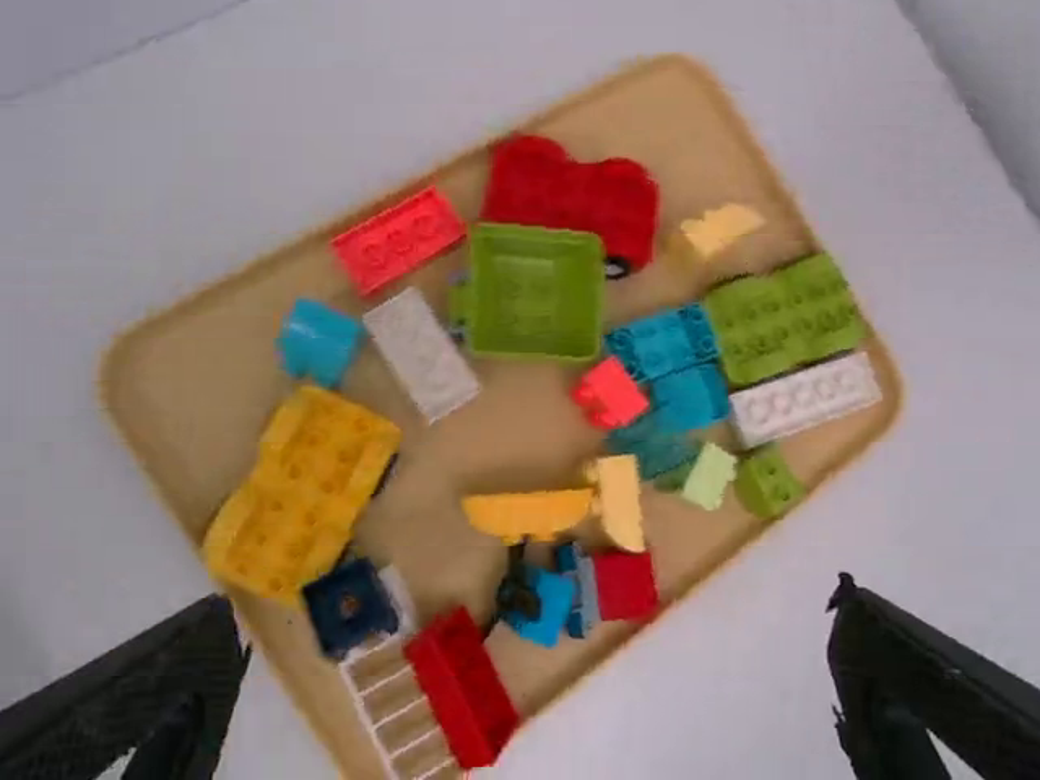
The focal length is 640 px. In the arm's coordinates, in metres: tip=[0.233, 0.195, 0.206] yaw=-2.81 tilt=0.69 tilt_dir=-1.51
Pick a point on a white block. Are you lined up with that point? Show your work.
White block: at (782, 407)
Going straight down, the gripper lands at: (437, 556)
Offset right in the picture ≈ 0.191 m
Offset up in the picture ≈ 0.080 m
Picture right, in the arm's axes = (cos(yaw), sin(yaw)) = (cos(-2.81), sin(-2.81)) = (-0.946, -0.326)
Picture up, in the arm's axes = (-sin(yaw), cos(yaw)) = (0.326, -0.946)
Move = offset right × picture right + offset up × picture up = 0.191 × (-0.946, -0.326) + 0.080 × (0.326, -0.946) = (-0.155, -0.138) m
New position = tip + move = (0.233, 0.195) + (-0.155, -0.138) = (0.078, 0.057) m
Distance to move = √((-0.155)² + (-0.138)²) = 0.208 m
Lined up (within 0.02 m)? 0.208 ≥ 0.02, so no
